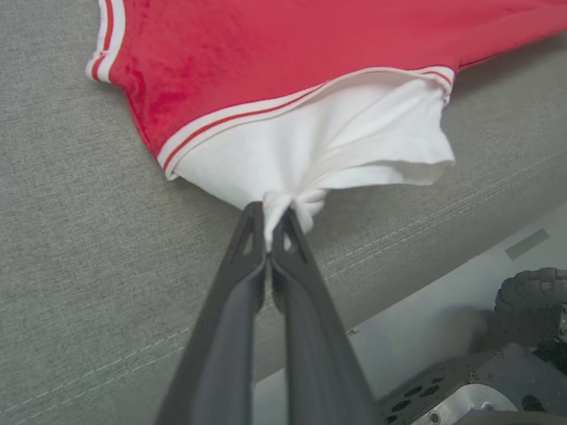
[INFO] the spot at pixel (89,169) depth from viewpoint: 16.7 centimeters
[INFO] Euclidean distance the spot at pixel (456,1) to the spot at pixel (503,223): 18.7 centimeters
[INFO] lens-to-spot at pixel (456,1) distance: 28.0 centimeters
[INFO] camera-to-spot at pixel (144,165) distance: 17.6 centimeters
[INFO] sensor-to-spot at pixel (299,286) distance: 7.6 centimeters
